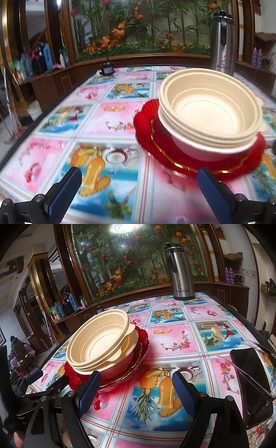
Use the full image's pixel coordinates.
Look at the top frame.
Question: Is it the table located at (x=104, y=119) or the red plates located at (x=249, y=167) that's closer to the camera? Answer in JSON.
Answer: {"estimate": "red plates"}

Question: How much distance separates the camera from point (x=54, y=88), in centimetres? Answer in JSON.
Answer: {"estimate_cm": 133.8}

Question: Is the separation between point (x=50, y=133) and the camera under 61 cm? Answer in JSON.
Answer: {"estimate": true}

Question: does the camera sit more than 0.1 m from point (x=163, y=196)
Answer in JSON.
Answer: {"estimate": true}

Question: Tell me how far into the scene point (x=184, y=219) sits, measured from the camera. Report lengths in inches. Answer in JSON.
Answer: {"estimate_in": 4.2}

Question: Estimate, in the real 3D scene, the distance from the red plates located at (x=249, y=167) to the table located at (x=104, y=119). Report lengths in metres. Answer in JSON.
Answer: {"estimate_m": 0.280}

